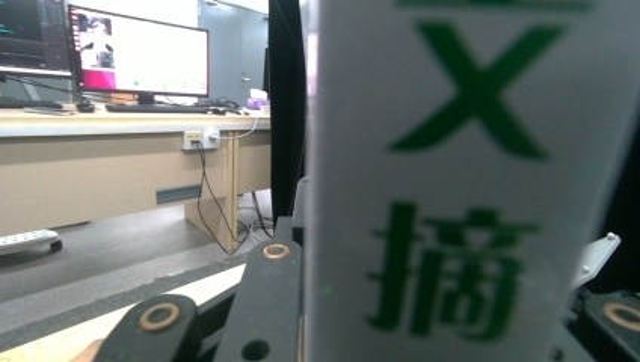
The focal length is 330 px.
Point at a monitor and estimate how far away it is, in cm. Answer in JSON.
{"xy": [141, 56], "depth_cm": 159.0}
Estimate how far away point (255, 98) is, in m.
2.16
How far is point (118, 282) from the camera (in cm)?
146.2
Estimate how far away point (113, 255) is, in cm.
166.9
